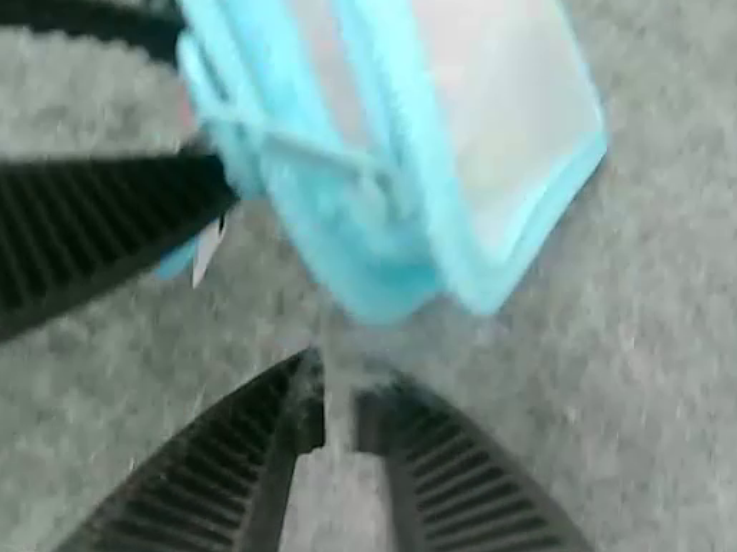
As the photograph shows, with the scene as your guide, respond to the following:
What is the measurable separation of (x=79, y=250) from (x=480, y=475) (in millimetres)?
65

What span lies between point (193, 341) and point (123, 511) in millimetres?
140

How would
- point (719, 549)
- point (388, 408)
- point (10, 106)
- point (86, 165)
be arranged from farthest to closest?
1. point (719, 549)
2. point (10, 106)
3. point (388, 408)
4. point (86, 165)

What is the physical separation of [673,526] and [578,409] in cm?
6.0

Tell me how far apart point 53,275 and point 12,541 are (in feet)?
0.532

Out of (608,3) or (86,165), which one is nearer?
(86,165)

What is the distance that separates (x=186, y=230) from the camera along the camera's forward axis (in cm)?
10.1

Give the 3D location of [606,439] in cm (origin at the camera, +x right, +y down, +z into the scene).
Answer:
(9.3, 6.4, 25.2)

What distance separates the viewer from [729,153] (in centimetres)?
28.7

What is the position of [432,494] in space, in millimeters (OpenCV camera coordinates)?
(9, 32, 94)

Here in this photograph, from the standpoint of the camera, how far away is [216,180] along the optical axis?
0.106m

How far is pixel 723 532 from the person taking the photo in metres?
0.259

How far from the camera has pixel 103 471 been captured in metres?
0.210

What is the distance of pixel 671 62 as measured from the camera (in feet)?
0.935

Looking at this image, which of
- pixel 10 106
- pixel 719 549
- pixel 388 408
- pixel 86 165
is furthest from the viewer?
pixel 719 549

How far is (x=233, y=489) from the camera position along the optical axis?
89mm

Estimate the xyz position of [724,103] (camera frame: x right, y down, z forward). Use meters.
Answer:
(0.161, -0.078, 0.290)

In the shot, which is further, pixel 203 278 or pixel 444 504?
pixel 203 278

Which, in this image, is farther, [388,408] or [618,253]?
[618,253]

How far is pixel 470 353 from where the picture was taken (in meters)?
0.244

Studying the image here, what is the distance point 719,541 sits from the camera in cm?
25.8

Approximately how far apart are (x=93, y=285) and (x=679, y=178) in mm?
262
